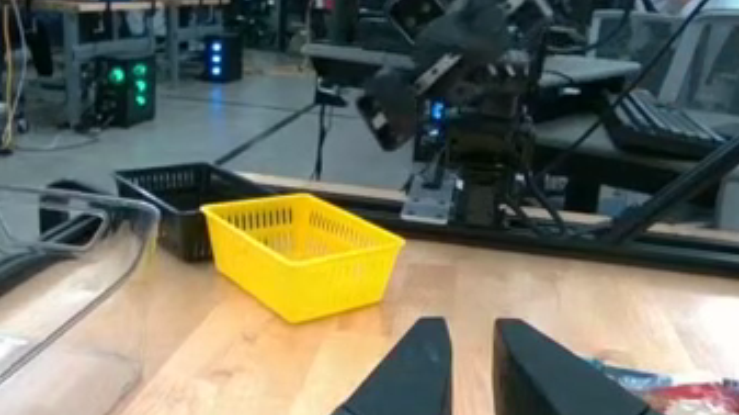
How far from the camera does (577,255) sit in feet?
2.441

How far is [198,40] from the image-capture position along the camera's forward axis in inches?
220.12

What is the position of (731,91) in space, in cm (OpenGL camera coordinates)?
(96.9, 31.1, -185.3)

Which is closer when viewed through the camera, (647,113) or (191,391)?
(191,391)

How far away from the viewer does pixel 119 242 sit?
0.684 metres

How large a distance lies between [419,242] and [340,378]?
29.3 cm

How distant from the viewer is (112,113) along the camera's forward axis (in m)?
4.936

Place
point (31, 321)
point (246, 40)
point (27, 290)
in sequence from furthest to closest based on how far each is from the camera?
point (246, 40), point (27, 290), point (31, 321)

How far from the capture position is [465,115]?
2.391 feet

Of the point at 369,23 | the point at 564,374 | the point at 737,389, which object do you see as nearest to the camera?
the point at 564,374

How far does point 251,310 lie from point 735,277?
0.501m

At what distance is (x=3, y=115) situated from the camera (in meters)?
4.508

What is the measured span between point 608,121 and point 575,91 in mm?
238

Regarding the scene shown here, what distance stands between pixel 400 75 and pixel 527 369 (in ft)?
1.701

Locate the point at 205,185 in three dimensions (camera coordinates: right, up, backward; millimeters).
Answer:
(-178, 24, -786)

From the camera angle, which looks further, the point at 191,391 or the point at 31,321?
the point at 31,321

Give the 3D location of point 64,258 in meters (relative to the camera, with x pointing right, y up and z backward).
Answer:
(-0.269, -0.045, -0.639)

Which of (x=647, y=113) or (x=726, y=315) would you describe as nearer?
(x=726, y=315)

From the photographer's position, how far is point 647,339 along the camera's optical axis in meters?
0.570

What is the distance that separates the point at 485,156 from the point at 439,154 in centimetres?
6.8

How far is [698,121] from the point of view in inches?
41.25

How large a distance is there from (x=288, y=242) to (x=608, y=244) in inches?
13.20

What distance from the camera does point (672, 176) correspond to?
37.57 inches
